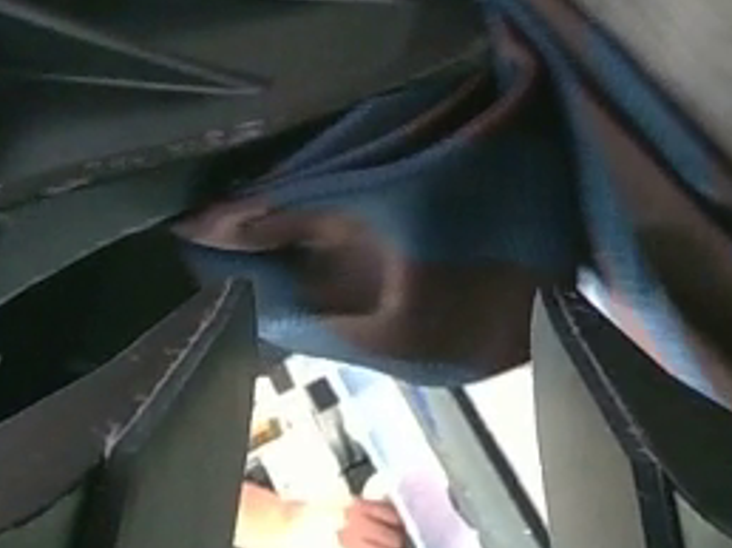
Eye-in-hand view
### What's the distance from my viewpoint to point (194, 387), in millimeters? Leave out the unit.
107

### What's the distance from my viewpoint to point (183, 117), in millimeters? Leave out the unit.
157

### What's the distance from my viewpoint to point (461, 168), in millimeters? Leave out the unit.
148

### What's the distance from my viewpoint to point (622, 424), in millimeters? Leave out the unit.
95

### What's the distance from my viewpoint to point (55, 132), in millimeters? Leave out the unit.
159

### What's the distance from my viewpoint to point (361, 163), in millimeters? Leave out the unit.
151

